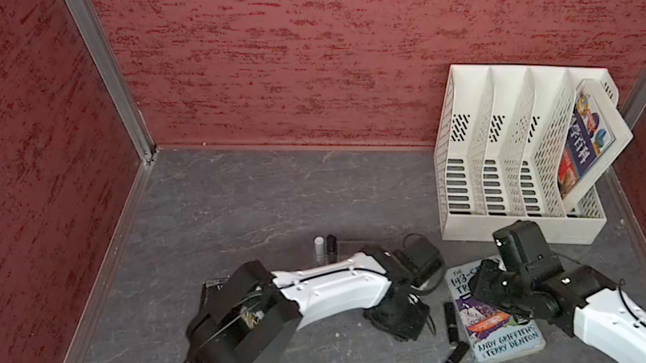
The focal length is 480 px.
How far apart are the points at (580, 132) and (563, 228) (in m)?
0.206
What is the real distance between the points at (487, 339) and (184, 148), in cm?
85.7
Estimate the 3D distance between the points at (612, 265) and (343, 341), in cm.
59.4
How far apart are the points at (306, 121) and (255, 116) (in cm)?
12.5
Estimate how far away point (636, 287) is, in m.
1.007
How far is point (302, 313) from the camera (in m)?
0.522
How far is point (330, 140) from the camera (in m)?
1.262
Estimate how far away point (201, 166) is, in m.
1.203
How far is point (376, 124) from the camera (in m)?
1.216
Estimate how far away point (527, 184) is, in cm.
117.1
